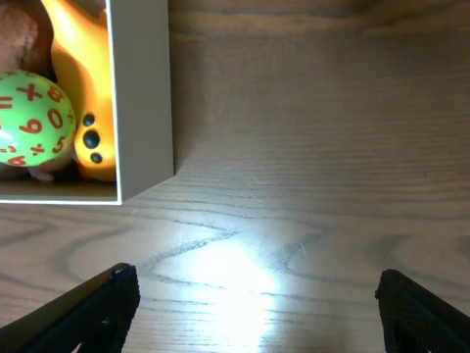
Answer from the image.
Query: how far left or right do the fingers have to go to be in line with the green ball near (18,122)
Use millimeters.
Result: It comes to 150 millimeters to the left.
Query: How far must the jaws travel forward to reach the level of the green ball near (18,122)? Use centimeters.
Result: Close to 12.0 centimeters.
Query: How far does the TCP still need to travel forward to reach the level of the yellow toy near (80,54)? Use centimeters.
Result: The yellow toy near (80,54): 17.8 centimeters.
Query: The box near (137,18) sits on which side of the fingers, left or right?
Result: Left, as far as I can tell.
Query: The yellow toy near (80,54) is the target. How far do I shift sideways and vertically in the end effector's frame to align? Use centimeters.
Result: Move 13.1 centimeters to the left and 5.5 centimeters up.
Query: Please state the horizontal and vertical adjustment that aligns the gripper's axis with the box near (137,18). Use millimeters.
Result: In the gripper's frame, pointing the fingers straight at the box near (137,18) calls for a shift of 85 millimeters to the left and 79 millimeters up.
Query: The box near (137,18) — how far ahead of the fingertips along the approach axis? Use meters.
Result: Roughly 0.178 meters.
